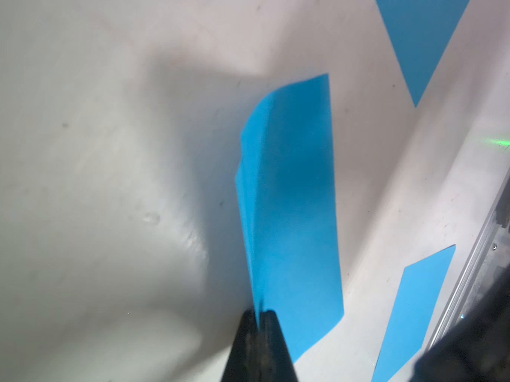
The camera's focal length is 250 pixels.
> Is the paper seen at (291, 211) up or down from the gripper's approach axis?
up
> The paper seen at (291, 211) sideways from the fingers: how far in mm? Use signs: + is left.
-11
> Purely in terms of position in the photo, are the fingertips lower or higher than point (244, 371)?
higher
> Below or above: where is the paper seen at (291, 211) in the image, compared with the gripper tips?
above
